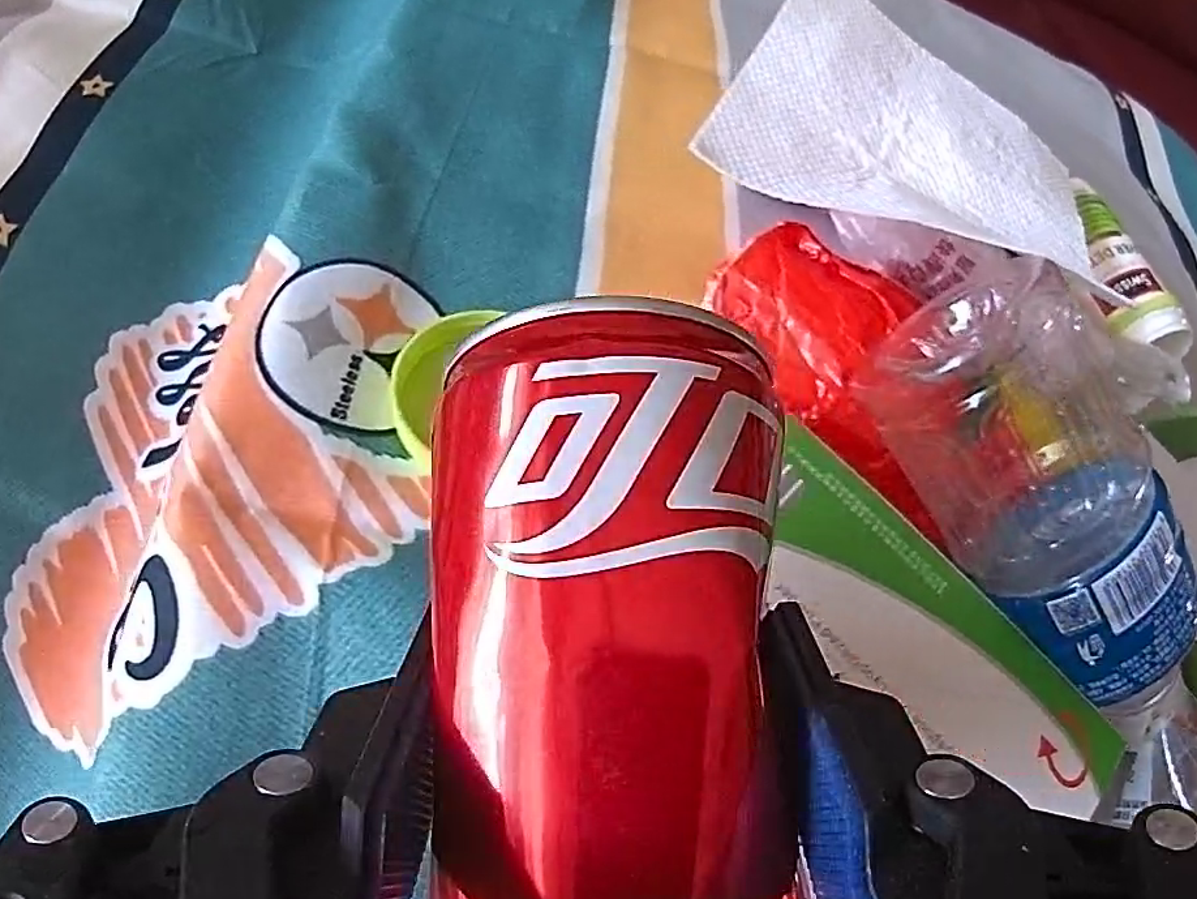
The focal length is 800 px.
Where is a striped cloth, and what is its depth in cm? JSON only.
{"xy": [26, 483], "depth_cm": 21.8}
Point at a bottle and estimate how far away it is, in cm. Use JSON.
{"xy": [996, 401], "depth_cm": 19.1}
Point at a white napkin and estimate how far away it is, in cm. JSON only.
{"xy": [837, 112], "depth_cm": 24.9}
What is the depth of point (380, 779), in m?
0.076
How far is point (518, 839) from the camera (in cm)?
8.4
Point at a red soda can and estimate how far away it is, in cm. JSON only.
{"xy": [613, 883], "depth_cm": 8.0}
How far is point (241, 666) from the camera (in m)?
0.175
